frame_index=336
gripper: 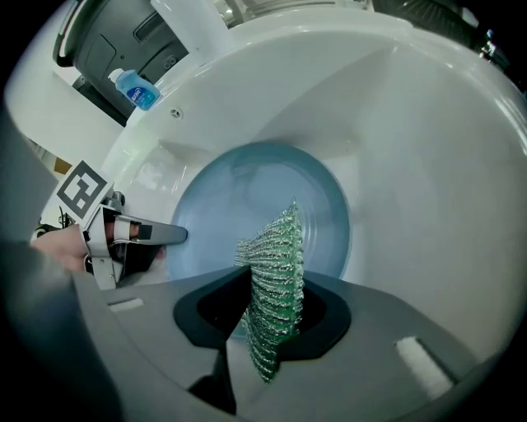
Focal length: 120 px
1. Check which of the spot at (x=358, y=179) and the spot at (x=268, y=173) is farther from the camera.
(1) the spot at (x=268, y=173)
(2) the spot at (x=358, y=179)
1
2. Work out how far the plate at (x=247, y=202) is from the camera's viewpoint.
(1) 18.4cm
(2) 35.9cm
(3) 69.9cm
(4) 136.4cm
1
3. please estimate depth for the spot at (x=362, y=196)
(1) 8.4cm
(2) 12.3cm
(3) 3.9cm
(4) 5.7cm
2
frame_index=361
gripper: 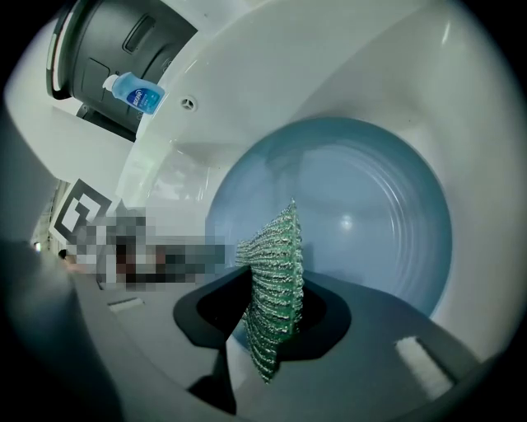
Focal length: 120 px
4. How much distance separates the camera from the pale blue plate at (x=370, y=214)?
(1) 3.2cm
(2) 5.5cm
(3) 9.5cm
3
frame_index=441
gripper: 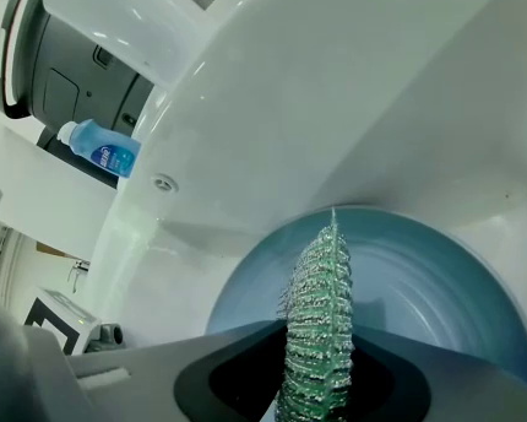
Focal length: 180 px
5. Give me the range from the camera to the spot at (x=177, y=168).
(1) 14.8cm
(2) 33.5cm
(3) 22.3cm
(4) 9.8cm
1
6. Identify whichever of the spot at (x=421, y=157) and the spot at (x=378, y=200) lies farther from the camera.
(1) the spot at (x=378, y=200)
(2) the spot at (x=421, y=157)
1
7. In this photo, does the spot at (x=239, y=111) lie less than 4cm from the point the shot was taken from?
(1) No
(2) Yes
1
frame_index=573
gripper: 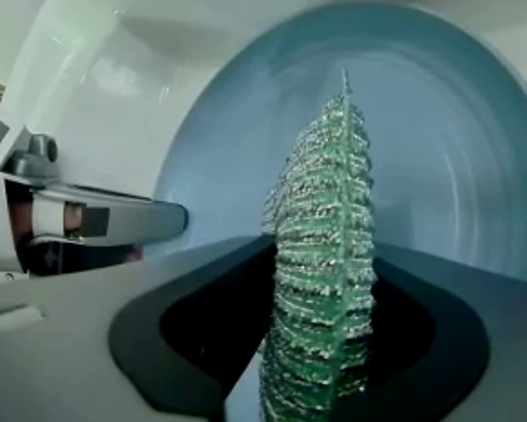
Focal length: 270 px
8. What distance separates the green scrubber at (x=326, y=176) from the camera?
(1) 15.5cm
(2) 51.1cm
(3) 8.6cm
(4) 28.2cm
3
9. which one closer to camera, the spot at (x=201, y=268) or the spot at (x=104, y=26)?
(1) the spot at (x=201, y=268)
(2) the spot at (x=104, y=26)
1
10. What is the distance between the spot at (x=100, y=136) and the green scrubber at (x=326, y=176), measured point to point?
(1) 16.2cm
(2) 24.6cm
2
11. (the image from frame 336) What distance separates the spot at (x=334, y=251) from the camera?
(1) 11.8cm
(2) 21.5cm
1
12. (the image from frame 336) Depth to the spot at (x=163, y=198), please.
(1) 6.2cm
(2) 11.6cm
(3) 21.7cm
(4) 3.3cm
3
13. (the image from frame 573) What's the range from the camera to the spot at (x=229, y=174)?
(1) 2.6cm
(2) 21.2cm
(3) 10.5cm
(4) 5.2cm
2
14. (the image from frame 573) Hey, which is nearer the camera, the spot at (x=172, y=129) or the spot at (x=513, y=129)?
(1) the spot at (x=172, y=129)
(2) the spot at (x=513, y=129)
2
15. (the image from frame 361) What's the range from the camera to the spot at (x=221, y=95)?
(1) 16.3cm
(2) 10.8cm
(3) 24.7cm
2
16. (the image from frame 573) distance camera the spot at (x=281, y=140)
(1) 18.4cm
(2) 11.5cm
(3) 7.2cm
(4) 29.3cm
1
